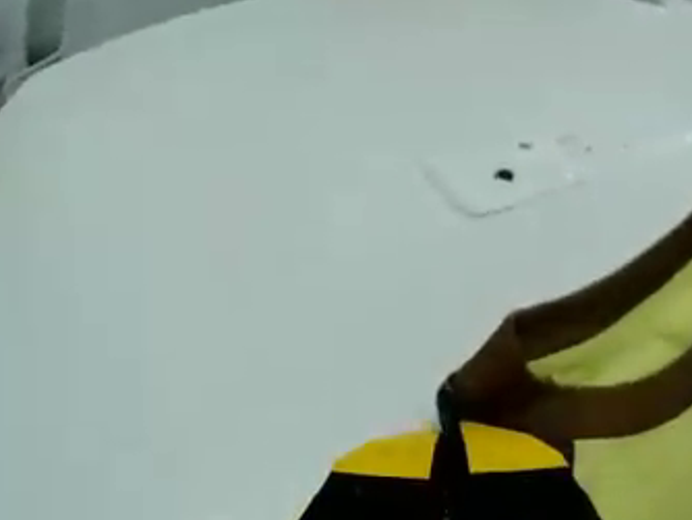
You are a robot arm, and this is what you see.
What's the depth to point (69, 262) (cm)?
21.6 cm
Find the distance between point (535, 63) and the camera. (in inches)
12.7 in
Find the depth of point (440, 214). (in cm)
20.3 cm
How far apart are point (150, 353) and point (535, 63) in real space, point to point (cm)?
35.3 cm
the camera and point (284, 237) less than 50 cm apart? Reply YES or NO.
YES
